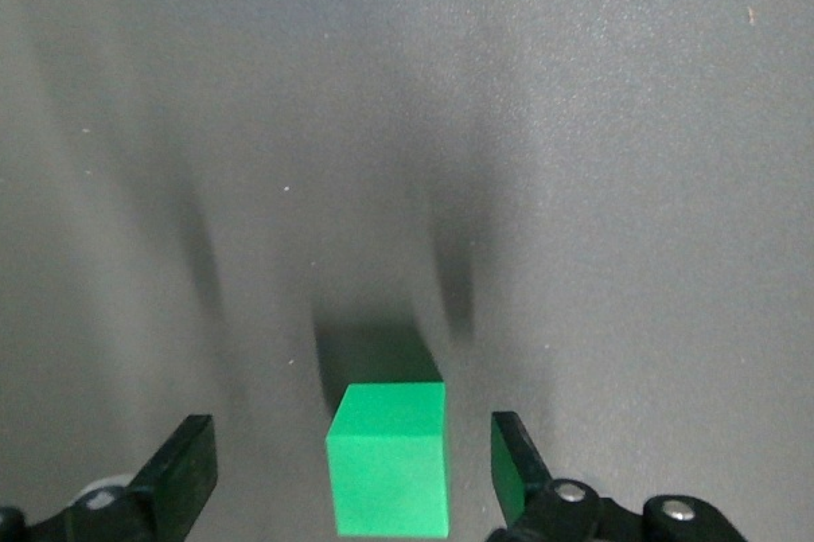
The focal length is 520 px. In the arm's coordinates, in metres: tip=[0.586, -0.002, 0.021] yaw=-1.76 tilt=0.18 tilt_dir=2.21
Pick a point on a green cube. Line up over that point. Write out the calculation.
Green cube: at (388, 431)
Where the gripper would land: (354, 451)
Offset right in the picture ≈ 0.011 m
Offset up in the picture ≈ 0.012 m
Picture right, in the arm's axes = (cos(yaw), sin(yaw)) = (cos(-1.76), sin(-1.76)) = (-0.188, -0.982)
Picture up, in the arm's axes = (-sin(yaw), cos(yaw)) = (0.982, -0.188)
Move = offset right × picture right + offset up × picture up = 0.011 × (-0.188, -0.982) + 0.012 × (0.982, -0.188) = (0.010, -0.013) m
New position = tip + move = (0.586, -0.002) + (0.010, -0.013) = (0.596, -0.015) m
Distance to move = √(0.010² + (-0.013)²) = 0.016 m
Lined up before moving (within 0.02 m)? 0.016 < 0.02, so yes
